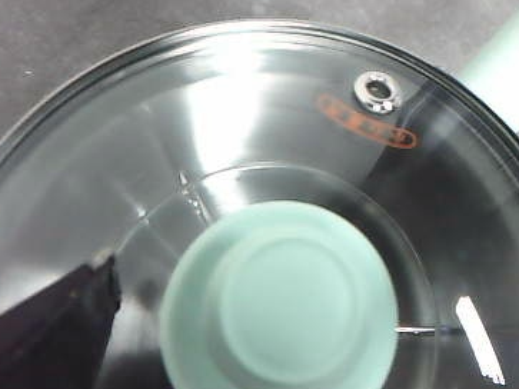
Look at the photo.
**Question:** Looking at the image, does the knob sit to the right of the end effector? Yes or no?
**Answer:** no

